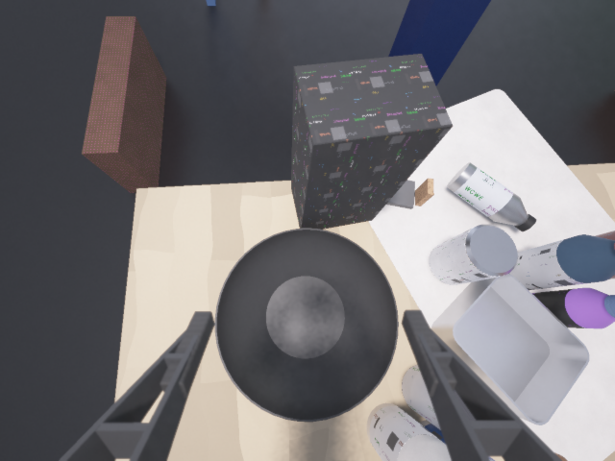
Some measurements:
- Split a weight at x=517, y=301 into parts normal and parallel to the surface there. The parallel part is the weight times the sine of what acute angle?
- 90 degrees.
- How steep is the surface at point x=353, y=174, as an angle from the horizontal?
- 90 degrees.
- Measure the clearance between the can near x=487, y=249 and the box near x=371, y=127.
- 0.114 m.
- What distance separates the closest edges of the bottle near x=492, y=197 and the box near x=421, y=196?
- 0.042 m.
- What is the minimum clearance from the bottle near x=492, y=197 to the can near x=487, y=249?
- 0.076 m.
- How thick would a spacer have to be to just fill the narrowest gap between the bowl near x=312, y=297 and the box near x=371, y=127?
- 0.013 m.
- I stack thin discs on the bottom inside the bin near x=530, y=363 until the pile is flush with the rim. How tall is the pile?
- 0.058 m.
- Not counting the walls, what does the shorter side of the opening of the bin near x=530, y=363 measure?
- 0.135 m.
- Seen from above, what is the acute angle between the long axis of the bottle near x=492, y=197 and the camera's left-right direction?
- 40 degrees.
